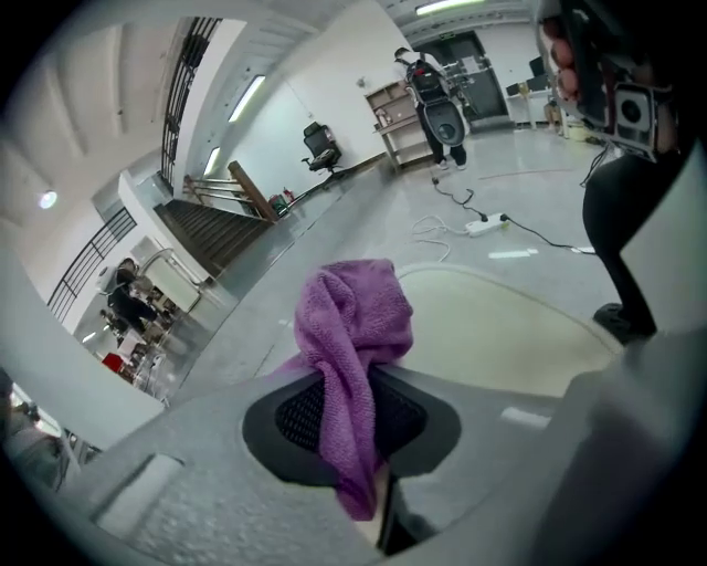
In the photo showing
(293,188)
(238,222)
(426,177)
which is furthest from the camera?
(293,188)

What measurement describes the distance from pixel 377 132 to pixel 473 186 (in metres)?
1.646

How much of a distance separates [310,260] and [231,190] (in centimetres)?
302.2

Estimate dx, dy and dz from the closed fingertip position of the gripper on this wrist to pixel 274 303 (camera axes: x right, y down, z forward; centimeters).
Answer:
(-42.6, 7.1, 75.7)

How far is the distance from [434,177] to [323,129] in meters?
2.192

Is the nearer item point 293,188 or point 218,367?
point 218,367

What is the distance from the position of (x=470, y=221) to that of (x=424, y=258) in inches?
14.17

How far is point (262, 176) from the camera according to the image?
136.54 inches

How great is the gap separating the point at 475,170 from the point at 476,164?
273 millimetres

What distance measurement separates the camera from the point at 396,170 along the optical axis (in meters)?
2.285

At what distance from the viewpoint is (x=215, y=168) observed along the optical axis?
3.597 m

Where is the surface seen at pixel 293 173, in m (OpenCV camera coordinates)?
(-1.252, -2.363, 3.173)

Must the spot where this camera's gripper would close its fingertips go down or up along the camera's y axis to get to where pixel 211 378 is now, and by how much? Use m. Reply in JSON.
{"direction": "down", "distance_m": 0.399}

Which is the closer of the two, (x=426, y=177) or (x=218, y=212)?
(x=426, y=177)

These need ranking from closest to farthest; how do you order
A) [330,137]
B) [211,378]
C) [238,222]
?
[211,378] → [330,137] → [238,222]

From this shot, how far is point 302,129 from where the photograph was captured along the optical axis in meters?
2.398

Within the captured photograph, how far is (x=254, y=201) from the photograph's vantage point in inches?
97.12

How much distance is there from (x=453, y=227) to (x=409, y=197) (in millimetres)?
732

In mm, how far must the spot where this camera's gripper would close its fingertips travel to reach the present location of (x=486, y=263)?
696

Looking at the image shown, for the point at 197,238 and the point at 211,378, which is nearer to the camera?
the point at 211,378

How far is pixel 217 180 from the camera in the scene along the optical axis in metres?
2.453

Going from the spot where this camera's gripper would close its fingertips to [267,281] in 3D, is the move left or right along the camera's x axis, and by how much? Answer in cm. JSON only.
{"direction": "left", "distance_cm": 45.4}

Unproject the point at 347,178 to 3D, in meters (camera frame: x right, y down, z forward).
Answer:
(-0.049, -1.601, 2.366)

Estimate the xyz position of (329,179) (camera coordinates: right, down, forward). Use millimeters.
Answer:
(-372, -1812, 2702)

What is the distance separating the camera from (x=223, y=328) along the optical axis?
651 millimetres

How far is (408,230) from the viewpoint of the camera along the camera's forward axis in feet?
3.235

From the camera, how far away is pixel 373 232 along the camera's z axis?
117.8 centimetres
